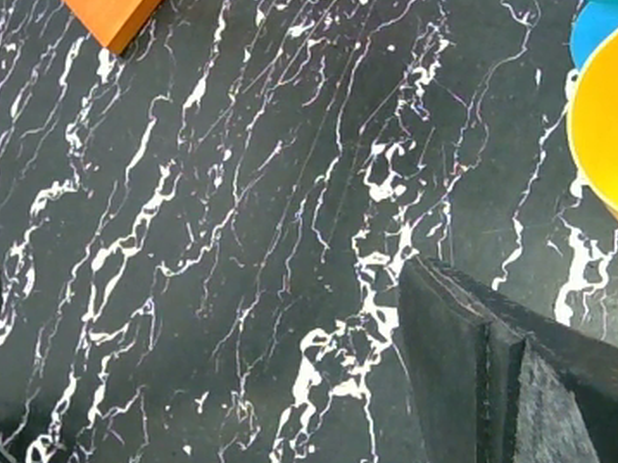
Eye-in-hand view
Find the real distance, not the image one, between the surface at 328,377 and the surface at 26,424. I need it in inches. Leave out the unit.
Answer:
11.4
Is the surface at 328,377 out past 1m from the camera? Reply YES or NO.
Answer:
NO
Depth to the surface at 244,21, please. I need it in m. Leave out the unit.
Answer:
0.547
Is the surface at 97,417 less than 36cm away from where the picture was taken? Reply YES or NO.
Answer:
NO
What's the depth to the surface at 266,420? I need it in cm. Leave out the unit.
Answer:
45.9
